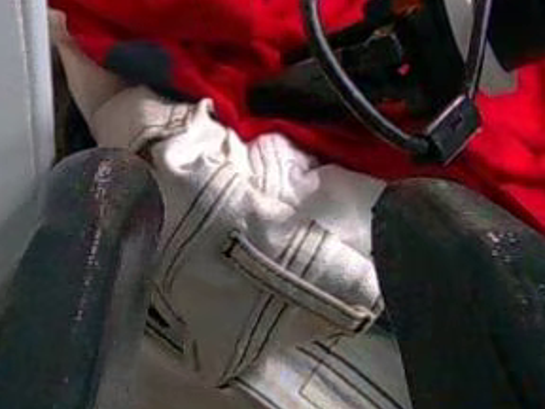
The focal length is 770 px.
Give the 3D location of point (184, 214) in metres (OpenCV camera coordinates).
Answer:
(-0.032, 0.004, 0.282)

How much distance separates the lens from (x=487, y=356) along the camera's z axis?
0.231 feet

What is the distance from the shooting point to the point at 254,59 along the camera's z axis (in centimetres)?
35.9

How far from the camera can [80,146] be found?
36.6 cm

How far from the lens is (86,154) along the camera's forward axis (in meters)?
0.098

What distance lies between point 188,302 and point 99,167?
0.210 m

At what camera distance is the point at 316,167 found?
320 mm

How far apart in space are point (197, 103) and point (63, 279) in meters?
0.257

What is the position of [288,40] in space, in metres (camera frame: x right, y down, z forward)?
(0.008, -0.080, 0.372)

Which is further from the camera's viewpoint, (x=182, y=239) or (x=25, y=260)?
(x=182, y=239)

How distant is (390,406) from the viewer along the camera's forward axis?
12.57 inches

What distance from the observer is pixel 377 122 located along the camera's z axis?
0.942ft

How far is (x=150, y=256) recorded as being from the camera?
0.093 m

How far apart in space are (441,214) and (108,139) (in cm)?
25.4

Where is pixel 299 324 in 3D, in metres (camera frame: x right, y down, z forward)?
(0.009, 0.043, 0.289)

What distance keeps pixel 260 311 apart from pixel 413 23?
0.127 m

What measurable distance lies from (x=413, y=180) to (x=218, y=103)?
0.744 ft

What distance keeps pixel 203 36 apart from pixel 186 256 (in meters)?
0.117

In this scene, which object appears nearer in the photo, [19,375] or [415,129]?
[19,375]

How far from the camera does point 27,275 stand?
0.070 m
